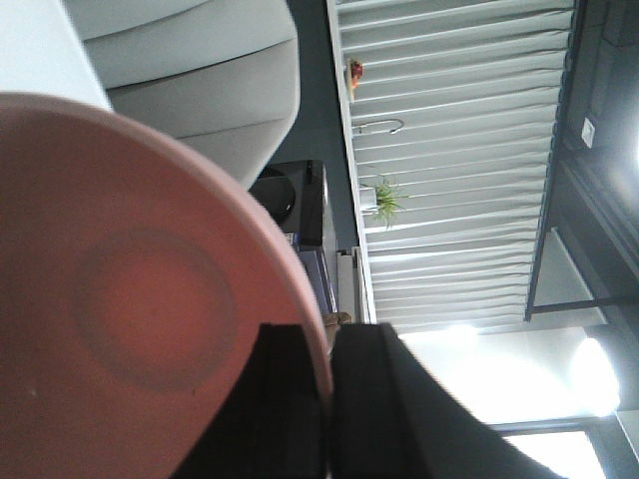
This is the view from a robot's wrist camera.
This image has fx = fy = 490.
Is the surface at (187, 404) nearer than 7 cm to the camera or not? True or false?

false

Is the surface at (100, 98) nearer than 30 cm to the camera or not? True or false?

false

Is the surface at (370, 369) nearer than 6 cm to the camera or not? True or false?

false

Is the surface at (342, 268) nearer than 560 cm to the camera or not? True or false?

true

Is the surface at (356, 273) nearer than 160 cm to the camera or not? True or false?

false

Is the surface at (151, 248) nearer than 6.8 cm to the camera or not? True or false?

false

